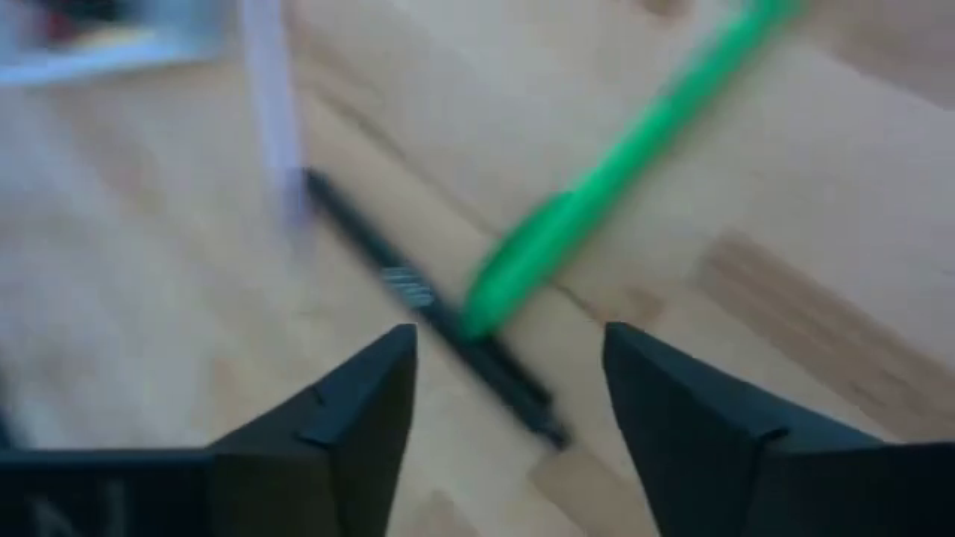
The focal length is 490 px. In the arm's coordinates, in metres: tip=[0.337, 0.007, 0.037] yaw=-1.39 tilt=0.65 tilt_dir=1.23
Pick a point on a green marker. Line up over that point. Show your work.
Green marker: at (627, 178)
Going straight down, the gripper lands at: (591, 323)
Error right in the picture: about 0.011 m
Error up in the picture: about 0.042 m
Picture right, in the arm's axes = (cos(yaw), sin(yaw)) = (cos(-1.39), sin(-1.39)) = (0.180, -0.984)
Picture up, in the arm's axes = (-sin(yaw), cos(yaw)) = (0.984, 0.180)
Move = error right * picture right + error up * picture up = 0.011 * (0.180, -0.984) + 0.042 * (0.984, 0.180) = (0.043, -0.003) m
Goal = tip + move = (0.337, 0.007) + (0.043, -0.003) = (0.380, 0.004) m
Length of the move = sqrt(0.043^2 + (-0.003)^2) = 0.043 m
Lined up before the move (within 0.02 m)? 0.043 >= 0.02, so no
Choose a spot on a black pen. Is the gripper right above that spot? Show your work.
Black pen: at (433, 322)
Going straight down, the gripper lands at: (591, 323)
Error right in the picture: about -0.053 m
Error up in the picture: about -0.004 m
Picture right, in the arm's axes = (cos(yaw), sin(yaw)) = (cos(-1.39), sin(-1.39)) = (0.180, -0.984)
Picture up, in the arm's axes = (-sin(yaw), cos(yaw)) = (0.984, 0.180)
Move = error right * picture right + error up * picture up = -0.053 * (0.180, -0.984) + (-0.004) * (0.984, 0.180) = (-0.013, 0.051) m
Goal = tip + move = (0.337, 0.007) + (-0.013, 0.051) = (0.324, 0.058) m
Length of the move = sqrt((-0.013)^2 + 0.051^2) = 0.053 m
Lined up (within 0.02 m)? 0.053 >= 0.02, so no
